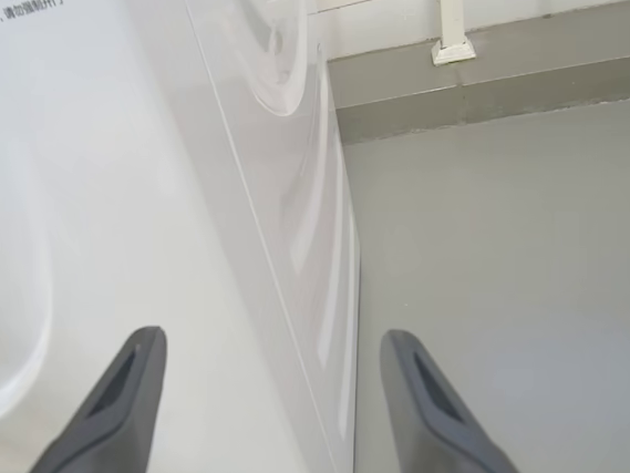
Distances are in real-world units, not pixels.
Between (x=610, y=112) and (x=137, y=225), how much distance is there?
2.430 feet

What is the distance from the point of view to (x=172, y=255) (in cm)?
20.5

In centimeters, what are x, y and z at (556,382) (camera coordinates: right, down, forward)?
(20.8, 12.7, 48.6)

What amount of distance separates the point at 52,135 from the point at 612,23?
0.88 metres

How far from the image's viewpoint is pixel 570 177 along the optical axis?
2.241 ft

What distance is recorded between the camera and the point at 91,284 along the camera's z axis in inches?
8.59

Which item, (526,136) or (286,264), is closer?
(286,264)

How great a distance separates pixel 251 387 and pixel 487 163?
57.3 cm

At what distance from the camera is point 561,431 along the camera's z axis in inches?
17.77

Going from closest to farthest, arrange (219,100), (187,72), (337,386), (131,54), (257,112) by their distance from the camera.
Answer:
(131,54) < (187,72) < (219,100) < (257,112) < (337,386)

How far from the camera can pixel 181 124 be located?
0.18 meters

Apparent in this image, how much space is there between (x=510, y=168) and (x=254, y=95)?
1.753 feet

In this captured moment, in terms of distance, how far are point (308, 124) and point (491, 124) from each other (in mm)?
476

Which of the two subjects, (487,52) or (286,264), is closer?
(286,264)

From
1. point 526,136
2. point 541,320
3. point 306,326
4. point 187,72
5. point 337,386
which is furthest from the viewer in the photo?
point 526,136

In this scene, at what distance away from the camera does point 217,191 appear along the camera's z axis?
0.20 meters

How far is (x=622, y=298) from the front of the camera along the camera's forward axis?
0.54 m

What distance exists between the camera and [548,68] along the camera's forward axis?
0.78 meters

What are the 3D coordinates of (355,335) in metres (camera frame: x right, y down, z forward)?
(0.043, 0.102, 0.565)

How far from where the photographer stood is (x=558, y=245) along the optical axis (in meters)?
0.61

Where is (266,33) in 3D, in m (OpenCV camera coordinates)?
(-0.026, -0.112, 0.304)

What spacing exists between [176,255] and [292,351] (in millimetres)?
112

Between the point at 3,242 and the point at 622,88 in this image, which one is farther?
the point at 622,88
